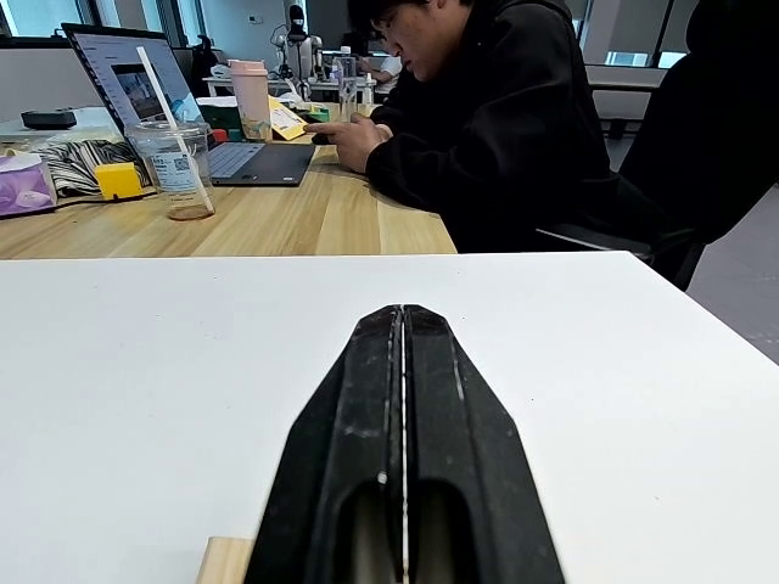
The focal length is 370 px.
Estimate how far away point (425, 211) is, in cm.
59.3
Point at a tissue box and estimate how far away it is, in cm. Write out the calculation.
Pixel: (28, 191)
Edges: (27, 153), (27, 212)
Size in pixels = 212 − 153 = 59 px
True size ≈ 8.8 cm
Distance = focal length × true size / size in pixels = 370 × 8.8 / 59 = 55.2 cm
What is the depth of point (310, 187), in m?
0.686
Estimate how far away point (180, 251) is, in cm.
45.9
